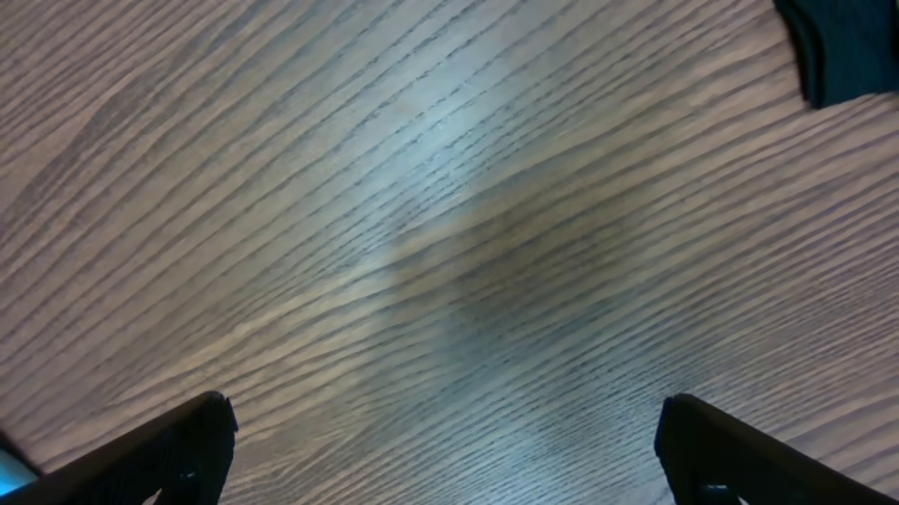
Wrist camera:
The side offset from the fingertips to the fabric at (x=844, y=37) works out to 150mm to the right.
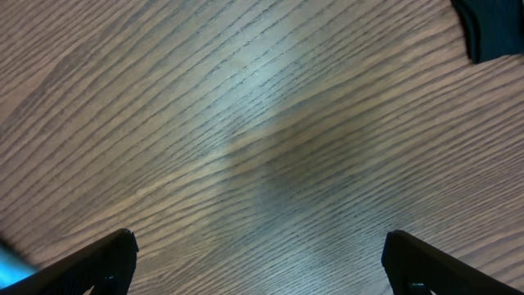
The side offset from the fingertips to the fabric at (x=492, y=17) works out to 150mm to the right.
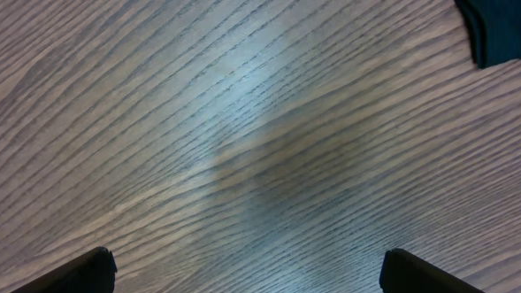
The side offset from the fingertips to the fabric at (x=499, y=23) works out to 150mm to the right.
